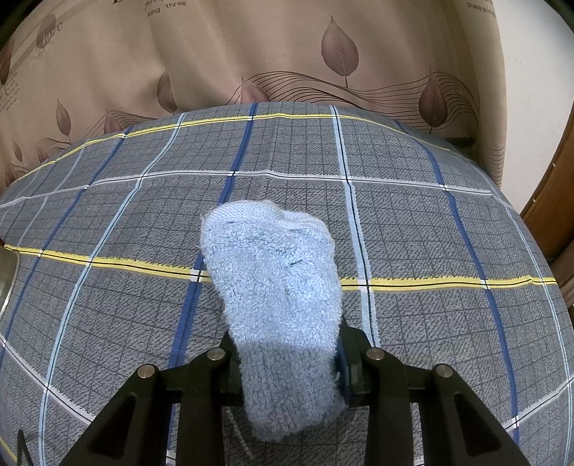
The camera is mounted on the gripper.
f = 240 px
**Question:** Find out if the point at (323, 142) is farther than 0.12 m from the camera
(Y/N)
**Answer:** Y

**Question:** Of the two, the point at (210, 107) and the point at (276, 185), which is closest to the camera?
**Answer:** the point at (276, 185)

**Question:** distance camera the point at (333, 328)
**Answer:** 0.085 m

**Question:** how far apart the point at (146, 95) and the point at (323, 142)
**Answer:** 0.296 m

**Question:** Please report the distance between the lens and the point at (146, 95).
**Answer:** 0.283 m

